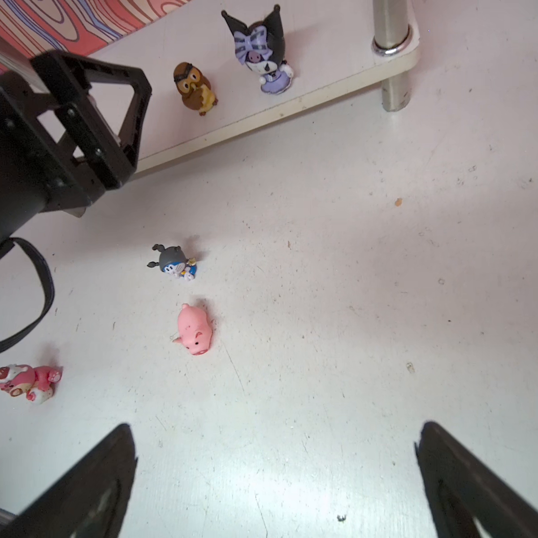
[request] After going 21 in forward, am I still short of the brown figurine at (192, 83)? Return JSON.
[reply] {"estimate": false}
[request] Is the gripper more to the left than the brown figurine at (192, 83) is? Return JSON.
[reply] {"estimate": false}
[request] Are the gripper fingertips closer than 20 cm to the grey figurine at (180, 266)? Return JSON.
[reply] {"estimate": false}
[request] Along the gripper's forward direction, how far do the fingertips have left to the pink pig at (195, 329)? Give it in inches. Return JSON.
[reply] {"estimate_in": 7.3}
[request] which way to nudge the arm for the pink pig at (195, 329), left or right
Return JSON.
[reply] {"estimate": "left"}
